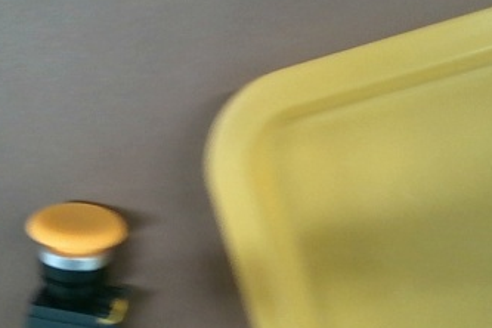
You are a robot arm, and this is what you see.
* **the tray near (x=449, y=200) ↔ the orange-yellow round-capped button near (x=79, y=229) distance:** 16.0 centimetres.
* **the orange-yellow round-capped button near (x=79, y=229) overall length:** 4.2 centimetres.
